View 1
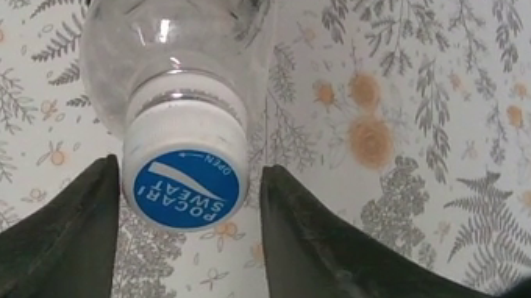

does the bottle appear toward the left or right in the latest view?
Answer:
left
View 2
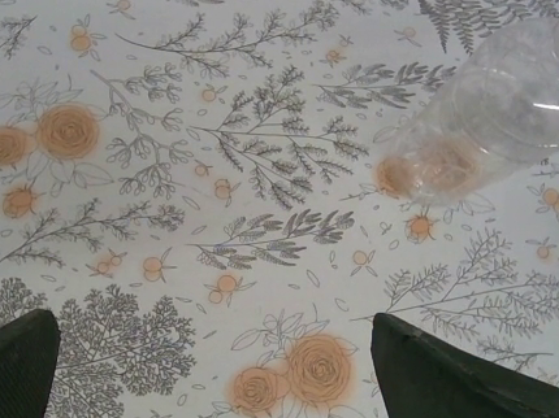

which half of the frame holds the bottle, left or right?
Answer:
right
